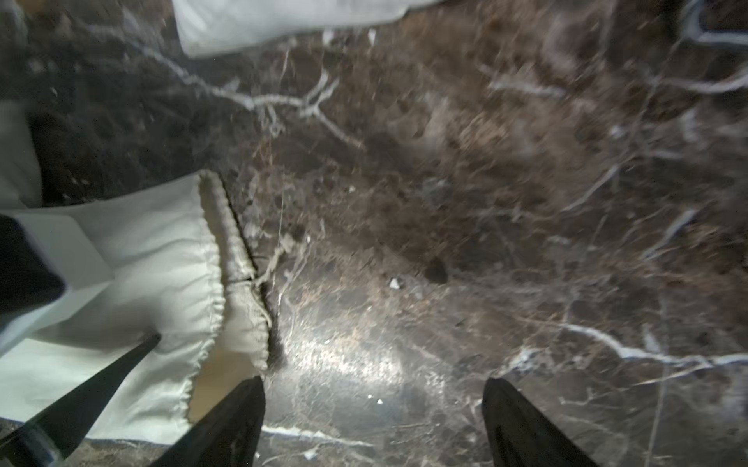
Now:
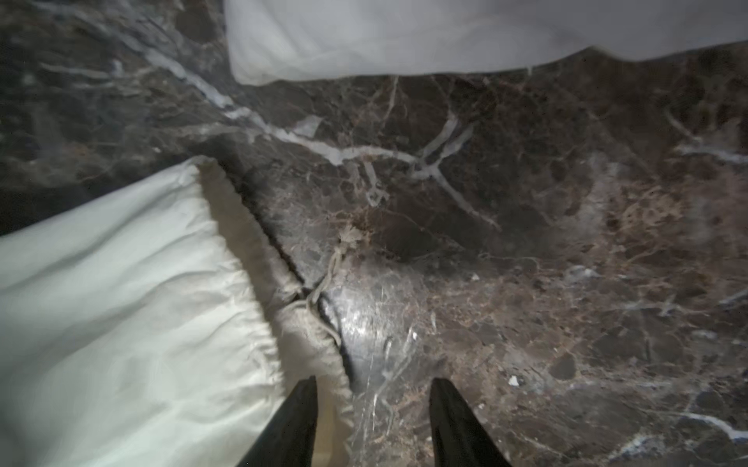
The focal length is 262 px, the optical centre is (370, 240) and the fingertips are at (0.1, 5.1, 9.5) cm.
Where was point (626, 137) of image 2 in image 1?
[449, 79]
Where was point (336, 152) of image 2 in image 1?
[250, 100]
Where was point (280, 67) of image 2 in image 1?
[206, 40]
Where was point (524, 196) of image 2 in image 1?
[381, 125]
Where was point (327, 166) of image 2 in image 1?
[244, 110]
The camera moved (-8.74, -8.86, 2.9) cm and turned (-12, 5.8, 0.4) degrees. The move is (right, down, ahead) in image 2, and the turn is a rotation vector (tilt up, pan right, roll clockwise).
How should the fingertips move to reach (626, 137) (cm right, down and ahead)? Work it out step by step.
Same point in image 1: (449, 79)
Lens distortion: small
Without the rotation = (449, 79) rotated by (12, -5.8, -0.4) degrees = (430, -4)
Parallax in x = 430 - 626 = -196 px
Pixels from centre = 430 - 370 = 60 px
Depth = (focal length * move right - pixels from centre * move ahead) / parallax = (262 * (-8.74) - 60 * 2.9) / (-196) = (-2289.88 - 174) / (-196) = -2463.88 / (-196) = 12.6 cm
Right of the camera ~ 12.3 cm
Down from the camera ~ -4.6 cm
From the fingertips = (right, down, depth) - fingertips = (12.3, -4.6, 12.6) - (0.1, 5.1, 9.5) = (12.2, -9.7, 3.1) cm
Between the fingers? no
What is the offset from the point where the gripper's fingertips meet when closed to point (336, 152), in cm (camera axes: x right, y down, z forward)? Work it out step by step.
Same point in image 1: (250, 100)
Lens distortion: small
Without the rotation = (250, 100) rotated by (12, -5.8, -0.4) degrees = (192, 8)
Parallax in x = 192 - 336 = -144 px
Pixels from centre = 192 - 370 = -178 px
Depth = (focal length * move right - pixels from centre * move ahead) / parallax = (262 * (-8.74) - (-178) * 2.9) / (-144) = (-2289.88 - (-516.2)) / (-144) = -1773.68 / (-144) = 12.3 cm
Right of the camera ~ -1.6 cm
Down from the camera ~ -3.9 cm
From the fingertips = (right, down, depth) - fingertips = (-1.6, -3.9, 12.3) - (0.1, 5.1, 9.5) = (-1.7, -9.0, 2.8) cm
Between the fingers? no
